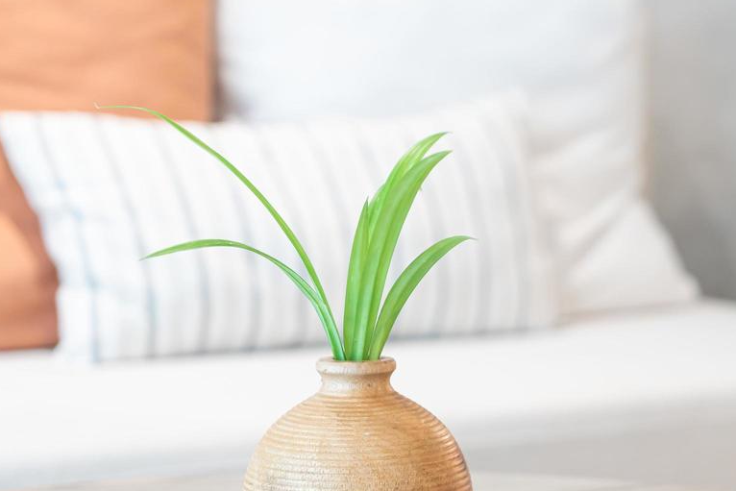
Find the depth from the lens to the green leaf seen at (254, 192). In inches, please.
61.8 inches
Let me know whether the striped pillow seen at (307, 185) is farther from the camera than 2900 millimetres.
nope
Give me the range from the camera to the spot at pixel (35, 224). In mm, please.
2303 millimetres
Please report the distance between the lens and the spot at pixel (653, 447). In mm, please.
2149 millimetres
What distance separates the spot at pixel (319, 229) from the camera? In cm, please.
231.3 centimetres
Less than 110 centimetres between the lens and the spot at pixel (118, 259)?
nope
